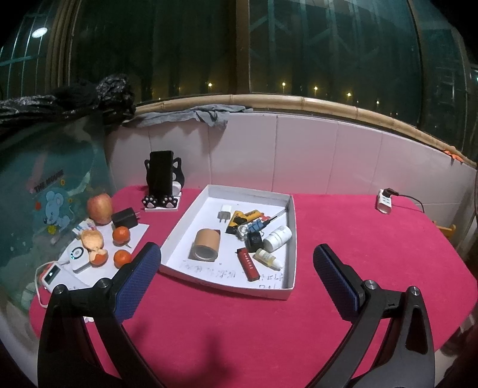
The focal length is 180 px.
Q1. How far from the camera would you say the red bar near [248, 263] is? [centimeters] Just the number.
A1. 33.9

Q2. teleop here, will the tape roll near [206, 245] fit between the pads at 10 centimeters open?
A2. yes

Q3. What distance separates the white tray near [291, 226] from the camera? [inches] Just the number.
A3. 16.7

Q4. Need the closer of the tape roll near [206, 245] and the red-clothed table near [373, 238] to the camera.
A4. tape roll

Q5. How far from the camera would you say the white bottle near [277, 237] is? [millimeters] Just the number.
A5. 373

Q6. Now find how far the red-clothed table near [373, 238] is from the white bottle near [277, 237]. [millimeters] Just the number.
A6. 286

